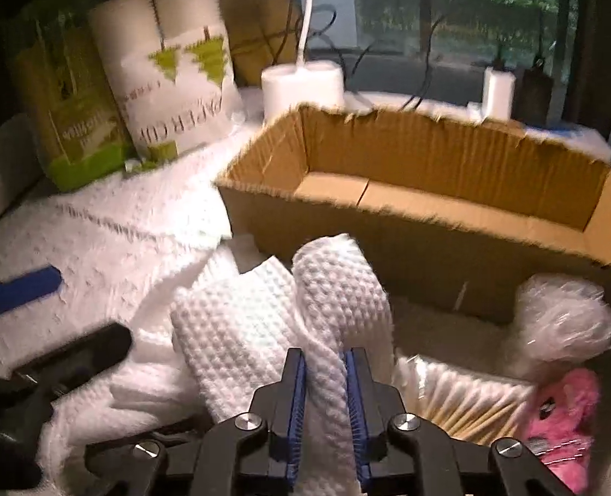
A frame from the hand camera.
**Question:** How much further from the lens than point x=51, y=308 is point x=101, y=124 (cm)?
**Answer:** 10.9 centimetres.

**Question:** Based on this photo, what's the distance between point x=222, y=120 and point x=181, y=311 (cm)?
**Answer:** 30.2 centimetres.

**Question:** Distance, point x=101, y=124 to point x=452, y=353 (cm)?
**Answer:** 42.1 centimetres.

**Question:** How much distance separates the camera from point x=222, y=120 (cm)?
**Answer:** 36.9 centimetres.

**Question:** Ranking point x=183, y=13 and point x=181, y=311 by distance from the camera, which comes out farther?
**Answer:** Point x=183, y=13.

